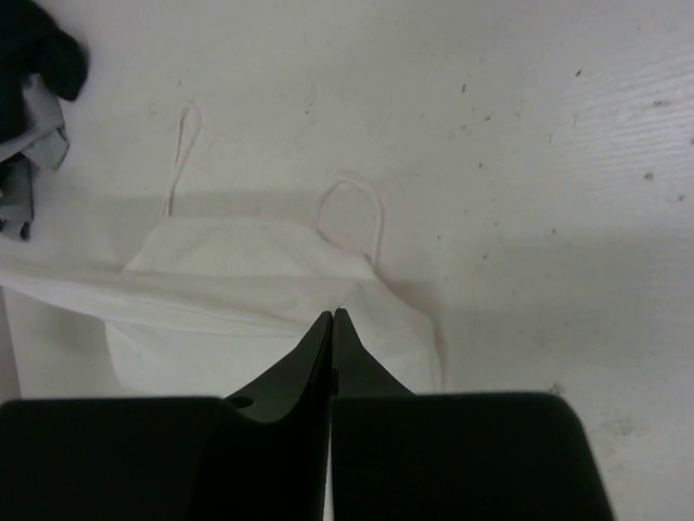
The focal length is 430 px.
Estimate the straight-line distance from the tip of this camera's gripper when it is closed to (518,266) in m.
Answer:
0.11

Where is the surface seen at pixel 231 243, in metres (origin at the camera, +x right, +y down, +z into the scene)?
(-0.091, -0.016, 0.329)

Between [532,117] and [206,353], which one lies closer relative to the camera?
[532,117]

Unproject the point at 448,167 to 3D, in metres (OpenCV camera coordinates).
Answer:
(0.053, -0.052, 0.229)

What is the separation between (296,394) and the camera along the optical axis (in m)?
0.08

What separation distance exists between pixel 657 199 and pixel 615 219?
1.7 centimetres

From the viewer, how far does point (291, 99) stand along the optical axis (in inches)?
11.06

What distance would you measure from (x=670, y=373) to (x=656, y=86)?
124mm

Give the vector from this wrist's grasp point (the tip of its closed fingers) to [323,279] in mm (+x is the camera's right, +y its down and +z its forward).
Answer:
(-12, -9, 135)

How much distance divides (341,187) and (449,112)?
79 millimetres

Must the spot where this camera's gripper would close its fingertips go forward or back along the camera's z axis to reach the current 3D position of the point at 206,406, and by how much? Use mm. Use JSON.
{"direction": "back", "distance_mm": 116}

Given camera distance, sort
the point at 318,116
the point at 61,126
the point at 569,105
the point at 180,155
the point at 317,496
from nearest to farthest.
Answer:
the point at 317,496 < the point at 569,105 < the point at 318,116 < the point at 180,155 < the point at 61,126

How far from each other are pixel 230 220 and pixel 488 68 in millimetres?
208

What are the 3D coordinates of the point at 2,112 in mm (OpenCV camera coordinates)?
(-343, -150, 417)

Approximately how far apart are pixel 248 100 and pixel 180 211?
0.12 metres

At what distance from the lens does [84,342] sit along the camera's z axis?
487 mm

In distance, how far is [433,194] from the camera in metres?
0.24

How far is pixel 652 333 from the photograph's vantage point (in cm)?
18.8

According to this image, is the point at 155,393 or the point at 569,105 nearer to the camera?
the point at 569,105

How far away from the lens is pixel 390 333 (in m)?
0.26

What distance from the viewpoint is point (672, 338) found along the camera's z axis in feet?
0.60

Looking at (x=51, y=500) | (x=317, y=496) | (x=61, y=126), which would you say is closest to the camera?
(x=51, y=500)

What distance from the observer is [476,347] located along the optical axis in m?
0.23

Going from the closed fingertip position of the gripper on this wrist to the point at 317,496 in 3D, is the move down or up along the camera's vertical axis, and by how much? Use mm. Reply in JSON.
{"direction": "down", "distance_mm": 17}

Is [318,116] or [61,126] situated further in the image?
[61,126]

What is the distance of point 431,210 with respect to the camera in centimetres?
23.7

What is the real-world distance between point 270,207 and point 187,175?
3.75 inches
